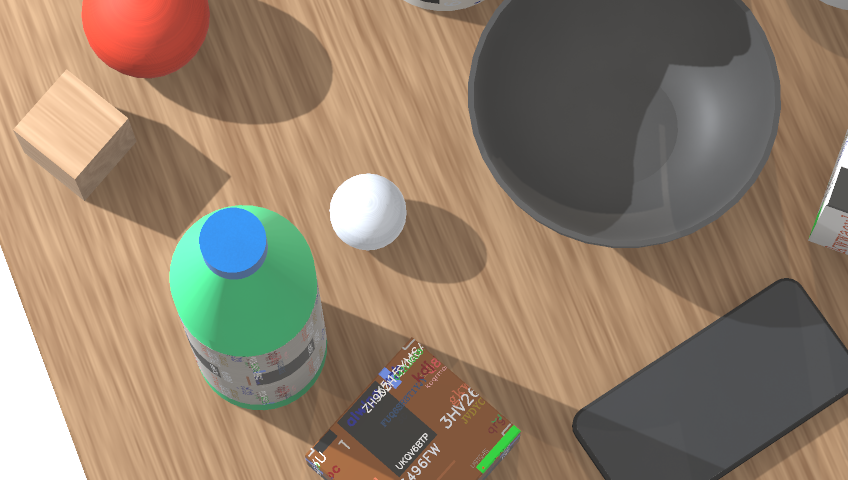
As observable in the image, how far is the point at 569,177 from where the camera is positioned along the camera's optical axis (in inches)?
59.24

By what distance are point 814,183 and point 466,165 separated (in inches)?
7.22

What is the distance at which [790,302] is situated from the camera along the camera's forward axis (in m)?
1.484

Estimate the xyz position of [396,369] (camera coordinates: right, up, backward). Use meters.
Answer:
(-0.014, -0.066, -1.457)

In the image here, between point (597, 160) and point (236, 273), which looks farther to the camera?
point (597, 160)

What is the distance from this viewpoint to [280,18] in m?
1.533

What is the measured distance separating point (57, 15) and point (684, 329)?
37.4cm

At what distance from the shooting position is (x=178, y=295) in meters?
1.332

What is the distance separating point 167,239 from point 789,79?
1.116 feet

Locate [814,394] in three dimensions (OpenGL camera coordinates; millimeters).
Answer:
(201, -79, -1472)

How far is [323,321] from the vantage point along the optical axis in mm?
1437

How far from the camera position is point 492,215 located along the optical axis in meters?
1.505

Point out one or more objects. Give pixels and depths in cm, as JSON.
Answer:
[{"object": "ball", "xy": [368, 212], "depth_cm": 146.5}, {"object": "bottle", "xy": [250, 306], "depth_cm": 131.1}]

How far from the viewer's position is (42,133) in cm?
147.4

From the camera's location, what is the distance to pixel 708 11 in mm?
1494

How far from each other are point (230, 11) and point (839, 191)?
13.45 inches

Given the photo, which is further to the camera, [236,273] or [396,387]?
[396,387]
